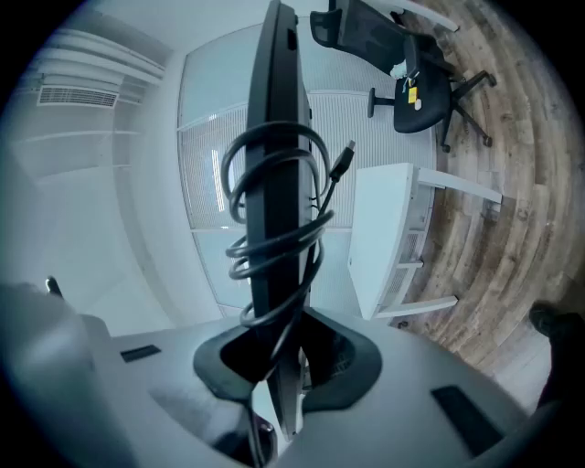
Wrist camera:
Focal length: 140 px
> Which lies at a shorter distance from the camera: point [232, 221] or point [199, 285]?
Closer: point [232, 221]
> Please estimate how far the keyboard at [279, 138] lies from point [199, 285].
About 2034 millimeters apart.
> Are the camera and the keyboard at [279, 138] separated by more than 110 millimeters?
Nope.
> Find the depth of point [231, 292].
Estimated at 1497 millimeters.
